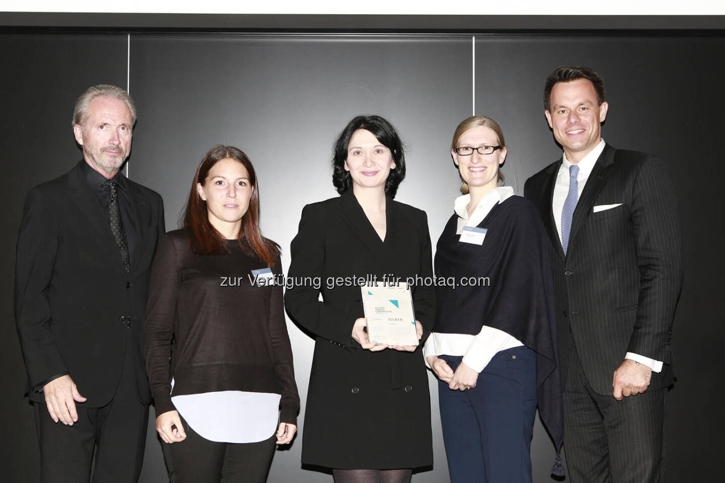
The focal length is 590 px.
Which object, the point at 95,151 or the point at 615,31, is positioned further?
the point at 615,31

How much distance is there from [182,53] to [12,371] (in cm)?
209

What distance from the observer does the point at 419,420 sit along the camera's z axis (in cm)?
259

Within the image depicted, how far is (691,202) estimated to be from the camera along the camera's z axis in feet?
11.5

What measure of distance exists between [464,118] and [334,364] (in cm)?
179

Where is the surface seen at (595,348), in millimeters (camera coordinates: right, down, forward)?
(1079, 495, 2738)

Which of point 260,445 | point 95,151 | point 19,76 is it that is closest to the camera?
point 260,445

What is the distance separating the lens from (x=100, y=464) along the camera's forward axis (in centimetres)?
268

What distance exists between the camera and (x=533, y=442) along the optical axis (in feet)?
11.5

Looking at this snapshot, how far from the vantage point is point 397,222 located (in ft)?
9.26

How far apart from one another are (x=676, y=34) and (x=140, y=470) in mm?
3819

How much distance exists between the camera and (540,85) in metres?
3.58

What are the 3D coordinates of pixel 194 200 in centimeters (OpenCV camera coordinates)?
(-78, -19, 274)

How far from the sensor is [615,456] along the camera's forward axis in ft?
8.76

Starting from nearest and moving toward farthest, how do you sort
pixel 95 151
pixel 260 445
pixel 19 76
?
pixel 260 445 → pixel 95 151 → pixel 19 76

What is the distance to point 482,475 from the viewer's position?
2604 millimetres

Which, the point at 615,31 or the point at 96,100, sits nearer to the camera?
the point at 96,100

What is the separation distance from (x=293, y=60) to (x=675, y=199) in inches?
87.6

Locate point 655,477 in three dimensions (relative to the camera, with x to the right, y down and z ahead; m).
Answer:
(1.30, 1.05, 2.63)

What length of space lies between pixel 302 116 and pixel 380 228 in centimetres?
113

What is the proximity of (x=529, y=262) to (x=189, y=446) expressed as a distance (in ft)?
5.35

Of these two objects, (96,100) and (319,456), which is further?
(96,100)

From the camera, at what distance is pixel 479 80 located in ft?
11.7
